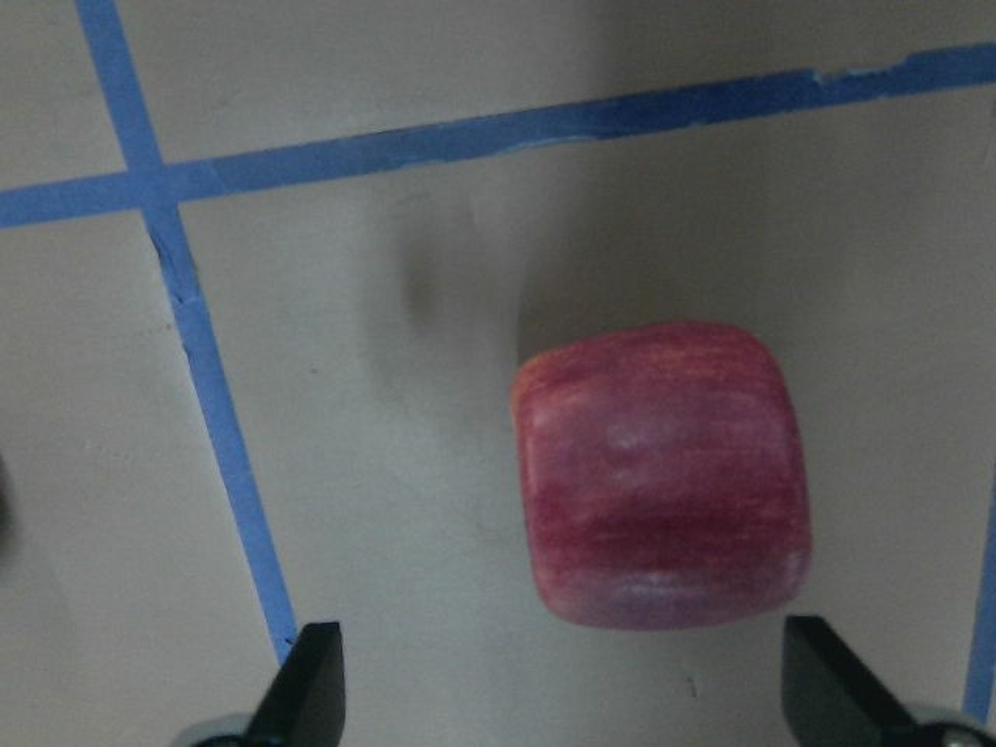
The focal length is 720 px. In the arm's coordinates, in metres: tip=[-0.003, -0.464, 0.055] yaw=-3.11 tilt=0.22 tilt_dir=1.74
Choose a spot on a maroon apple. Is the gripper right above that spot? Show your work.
Maroon apple: at (662, 473)
Where the gripper would land: (553, 601)
Gap right in the picture ~ 0.024 m
Gap up in the picture ~ 0.033 m
Picture right, in the arm's axes = (cos(yaw), sin(yaw)) = (cos(-3.11), sin(-3.11)) = (-1.000, -0.032)
Picture up, in the arm's axes = (-sin(yaw), cos(yaw)) = (0.032, -1.000)
Move = gap right * picture right + gap up * picture up = 0.024 * (-1.000, -0.032) + 0.033 * (0.032, -1.000) = (-0.023, -0.034) m
New position = tip + move = (-0.003, -0.464) + (-0.023, -0.034) = (-0.026, -0.498) m
Distance to move = sqrt((-0.023)**2 + (-0.034)**2) = 0.041 m
Lined up (within 0.02 m)? 0.041 >= 0.02, so no
